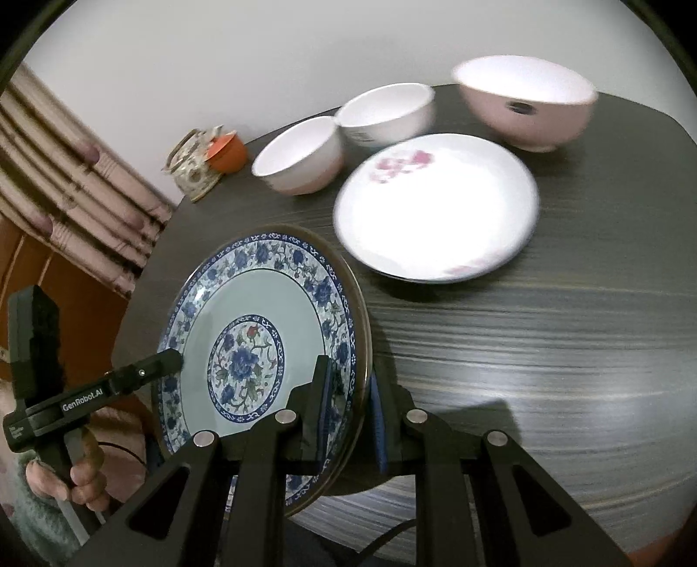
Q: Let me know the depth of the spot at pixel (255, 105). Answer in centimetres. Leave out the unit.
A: 44.5
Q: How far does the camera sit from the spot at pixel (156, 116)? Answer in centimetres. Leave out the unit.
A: 47.3
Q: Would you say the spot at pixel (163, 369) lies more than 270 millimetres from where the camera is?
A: No.
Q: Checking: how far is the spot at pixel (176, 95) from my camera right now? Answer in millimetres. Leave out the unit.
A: 415
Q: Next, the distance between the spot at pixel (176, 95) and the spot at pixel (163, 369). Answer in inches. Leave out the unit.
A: 26.0
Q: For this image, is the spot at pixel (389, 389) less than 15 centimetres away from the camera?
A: Yes.
